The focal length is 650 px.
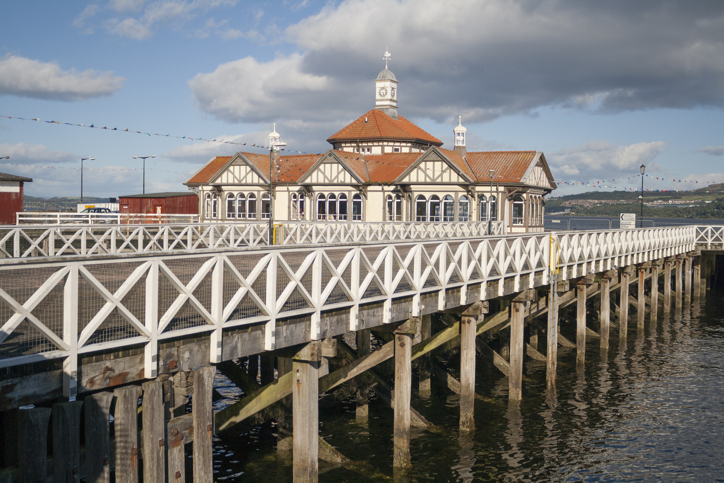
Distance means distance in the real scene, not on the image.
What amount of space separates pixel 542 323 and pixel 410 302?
521 inches

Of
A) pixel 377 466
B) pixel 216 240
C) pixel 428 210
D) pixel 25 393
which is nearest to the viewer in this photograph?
pixel 25 393

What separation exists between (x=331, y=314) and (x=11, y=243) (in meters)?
15.7

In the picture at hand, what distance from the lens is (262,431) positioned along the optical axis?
14312mm

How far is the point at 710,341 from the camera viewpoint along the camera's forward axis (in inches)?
998

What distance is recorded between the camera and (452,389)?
54.4 feet

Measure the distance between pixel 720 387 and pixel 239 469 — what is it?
14332 millimetres

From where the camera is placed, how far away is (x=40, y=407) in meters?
5.96

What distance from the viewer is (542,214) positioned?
40.9m

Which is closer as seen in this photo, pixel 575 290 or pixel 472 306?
pixel 472 306

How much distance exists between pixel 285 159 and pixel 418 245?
36321mm

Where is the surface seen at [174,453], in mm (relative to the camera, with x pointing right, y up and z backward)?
(-2074, -2343, -7156)

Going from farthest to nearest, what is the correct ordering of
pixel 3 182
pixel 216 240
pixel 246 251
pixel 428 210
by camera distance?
pixel 428 210 → pixel 3 182 → pixel 216 240 → pixel 246 251

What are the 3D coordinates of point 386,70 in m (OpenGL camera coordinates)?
(2.18, 15.23, -57.62)

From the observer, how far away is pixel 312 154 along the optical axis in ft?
150

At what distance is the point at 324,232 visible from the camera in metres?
29.2

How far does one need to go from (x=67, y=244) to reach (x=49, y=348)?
11205 mm

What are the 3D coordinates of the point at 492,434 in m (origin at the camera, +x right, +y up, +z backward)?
(2.89, -4.26, -14.27)

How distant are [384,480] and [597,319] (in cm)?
2062

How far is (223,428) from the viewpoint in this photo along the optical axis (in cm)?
970

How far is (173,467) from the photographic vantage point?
23.3 ft

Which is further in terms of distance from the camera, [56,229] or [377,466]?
[56,229]

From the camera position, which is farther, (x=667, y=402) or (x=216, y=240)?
(x=216, y=240)
